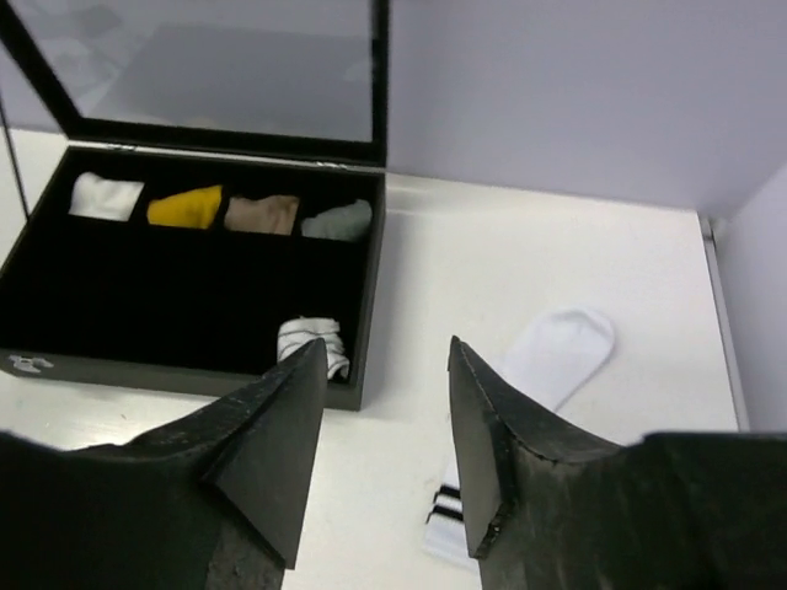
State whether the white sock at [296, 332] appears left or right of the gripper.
My answer: left.
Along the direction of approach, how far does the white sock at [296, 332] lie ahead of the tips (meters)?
0.184 m along the approach axis.
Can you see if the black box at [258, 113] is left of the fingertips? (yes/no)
yes
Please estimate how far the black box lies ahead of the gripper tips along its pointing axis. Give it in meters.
0.375 m from the fingertips.
